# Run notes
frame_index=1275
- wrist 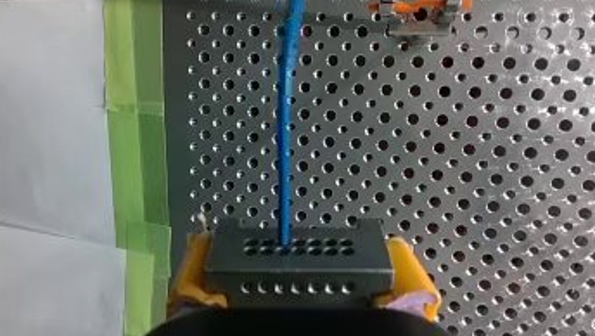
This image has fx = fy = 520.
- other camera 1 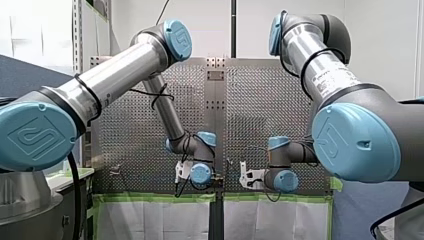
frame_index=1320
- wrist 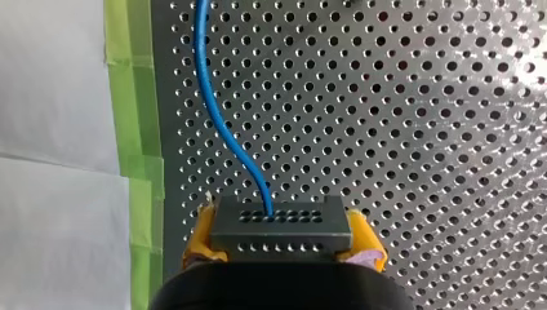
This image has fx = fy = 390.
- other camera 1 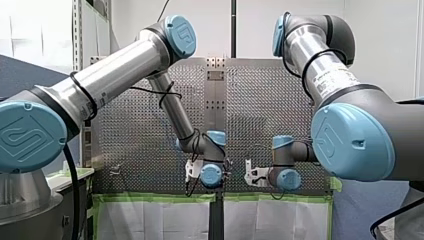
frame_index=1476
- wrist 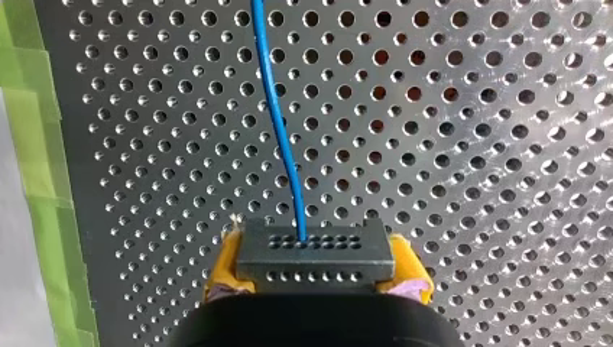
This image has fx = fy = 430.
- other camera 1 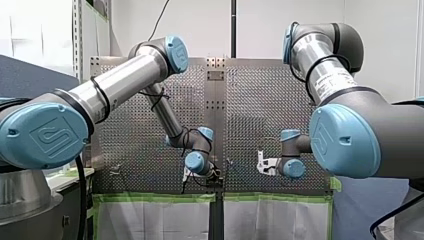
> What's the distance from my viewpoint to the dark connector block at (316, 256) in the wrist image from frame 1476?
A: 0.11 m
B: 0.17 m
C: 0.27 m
A: 0.11 m
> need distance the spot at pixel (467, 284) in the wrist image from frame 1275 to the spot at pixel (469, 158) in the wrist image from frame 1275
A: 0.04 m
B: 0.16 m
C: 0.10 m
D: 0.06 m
C: 0.10 m
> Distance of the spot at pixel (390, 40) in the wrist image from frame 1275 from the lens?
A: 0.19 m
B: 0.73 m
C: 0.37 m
C: 0.37 m
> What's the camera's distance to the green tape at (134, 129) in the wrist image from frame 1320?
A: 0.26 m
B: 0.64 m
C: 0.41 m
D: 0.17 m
C: 0.41 m
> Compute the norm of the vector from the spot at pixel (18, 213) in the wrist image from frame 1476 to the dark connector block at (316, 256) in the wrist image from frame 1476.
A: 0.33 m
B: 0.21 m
A: 0.33 m
